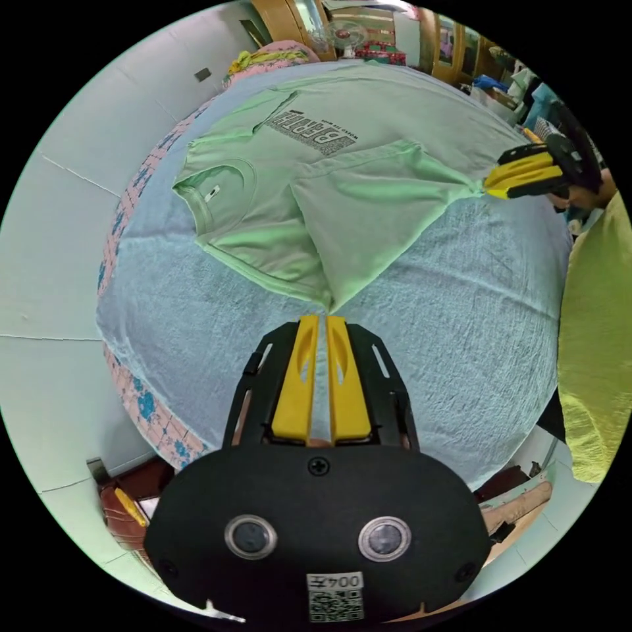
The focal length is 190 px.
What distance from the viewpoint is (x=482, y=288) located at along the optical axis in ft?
0.621

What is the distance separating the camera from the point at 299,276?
8.60 inches

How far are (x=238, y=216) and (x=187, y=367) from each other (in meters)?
0.258

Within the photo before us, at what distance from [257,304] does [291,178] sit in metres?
0.204

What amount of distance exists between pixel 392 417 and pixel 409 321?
0.563 ft

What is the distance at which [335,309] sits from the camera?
0.211m

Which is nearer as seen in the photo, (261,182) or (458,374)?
(458,374)

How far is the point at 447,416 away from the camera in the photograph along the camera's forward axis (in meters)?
0.191

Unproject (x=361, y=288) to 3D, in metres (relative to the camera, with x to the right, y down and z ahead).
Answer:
(0.051, -0.038, 0.206)

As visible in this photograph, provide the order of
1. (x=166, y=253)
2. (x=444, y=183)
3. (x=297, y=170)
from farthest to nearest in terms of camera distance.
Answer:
(x=166, y=253)
(x=297, y=170)
(x=444, y=183)

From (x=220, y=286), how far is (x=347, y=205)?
21.5 cm

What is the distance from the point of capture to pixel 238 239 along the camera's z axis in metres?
0.225

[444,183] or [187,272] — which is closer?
[444,183]

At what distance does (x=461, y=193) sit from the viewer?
6.84 inches

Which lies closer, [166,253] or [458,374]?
[458,374]

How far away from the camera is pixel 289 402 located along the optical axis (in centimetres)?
7.0

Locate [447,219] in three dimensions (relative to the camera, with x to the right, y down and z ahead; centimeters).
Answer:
(18.6, -14.5, 20.2)

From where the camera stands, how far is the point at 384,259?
0.664 feet

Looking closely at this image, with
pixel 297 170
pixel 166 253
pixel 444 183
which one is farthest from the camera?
pixel 166 253

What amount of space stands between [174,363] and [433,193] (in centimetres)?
47.4

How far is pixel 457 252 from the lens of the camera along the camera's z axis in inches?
7.80

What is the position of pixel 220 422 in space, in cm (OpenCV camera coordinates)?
(-14.4, 14.9, 22.9)

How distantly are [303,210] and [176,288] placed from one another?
0.838 ft
